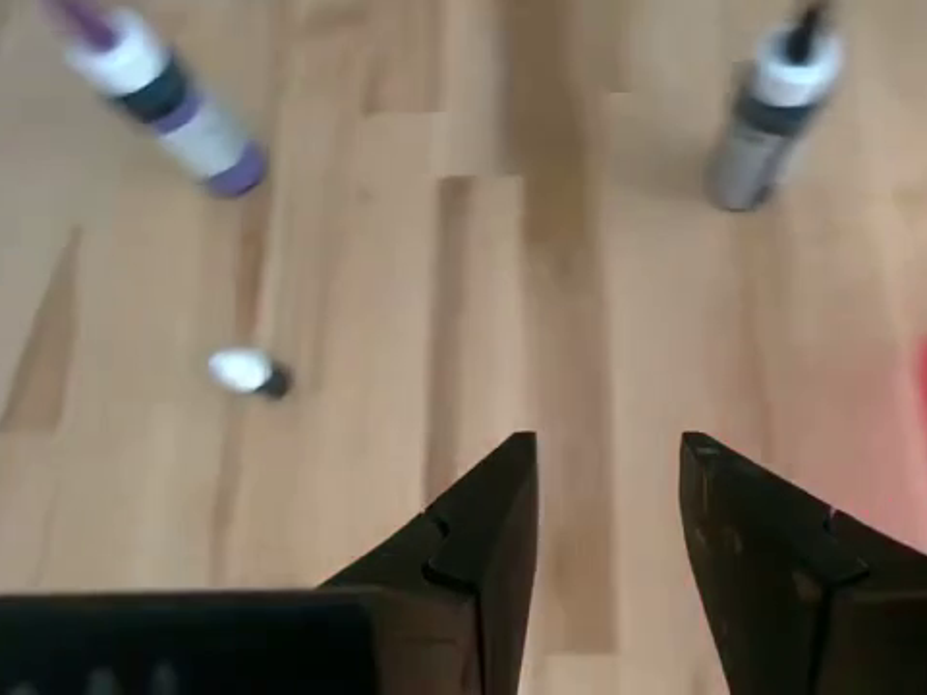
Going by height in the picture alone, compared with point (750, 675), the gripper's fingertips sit higher.
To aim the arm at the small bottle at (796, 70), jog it 7.6 centimeters right and 7.1 centimeters up.
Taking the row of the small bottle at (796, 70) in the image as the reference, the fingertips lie below it.
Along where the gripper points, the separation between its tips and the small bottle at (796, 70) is 15.1 centimeters.
